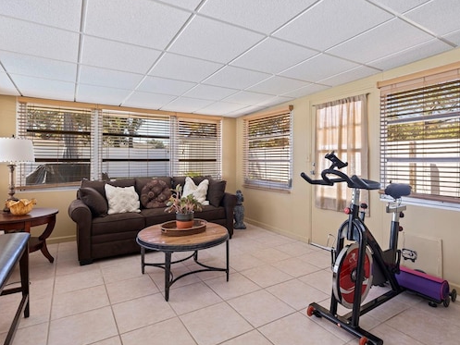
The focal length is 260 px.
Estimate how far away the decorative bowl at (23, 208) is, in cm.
306.6
